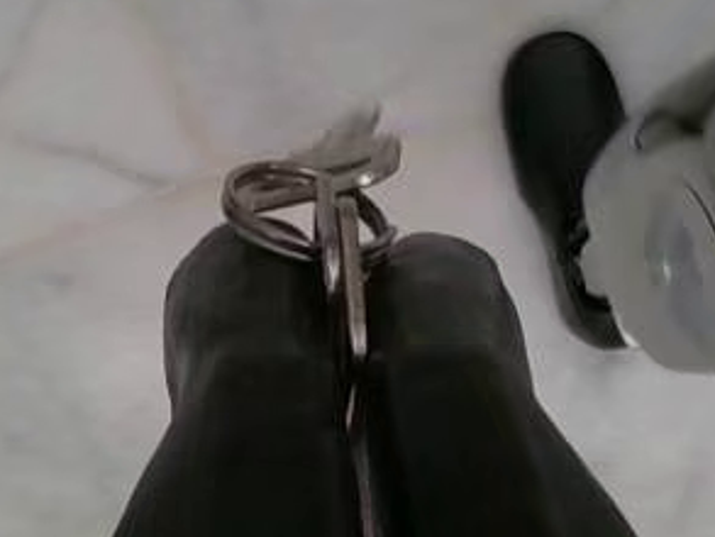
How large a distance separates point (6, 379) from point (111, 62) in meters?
0.241

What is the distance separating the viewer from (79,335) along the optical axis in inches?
26.33

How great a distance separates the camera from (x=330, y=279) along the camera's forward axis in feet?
0.283

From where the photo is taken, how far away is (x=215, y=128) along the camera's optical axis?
2.035 feet

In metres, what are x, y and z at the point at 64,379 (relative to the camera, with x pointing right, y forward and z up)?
(-0.205, 0.678, -0.078)

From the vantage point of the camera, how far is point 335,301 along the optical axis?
0.085m

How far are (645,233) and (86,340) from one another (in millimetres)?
459

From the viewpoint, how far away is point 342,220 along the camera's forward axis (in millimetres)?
88

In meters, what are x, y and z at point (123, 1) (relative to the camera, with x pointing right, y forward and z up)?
(-0.147, 0.604, 0.167)

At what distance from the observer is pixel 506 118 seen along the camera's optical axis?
1.993ft

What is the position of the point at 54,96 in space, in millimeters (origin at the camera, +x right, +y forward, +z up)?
(-196, 624, 111)

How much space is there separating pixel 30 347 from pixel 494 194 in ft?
1.092

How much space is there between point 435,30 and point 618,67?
0.355ft

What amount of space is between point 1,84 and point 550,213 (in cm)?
35.8

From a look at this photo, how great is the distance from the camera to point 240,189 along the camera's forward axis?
4.13 inches

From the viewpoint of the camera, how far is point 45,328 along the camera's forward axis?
0.671m

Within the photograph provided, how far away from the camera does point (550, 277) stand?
2.034 feet
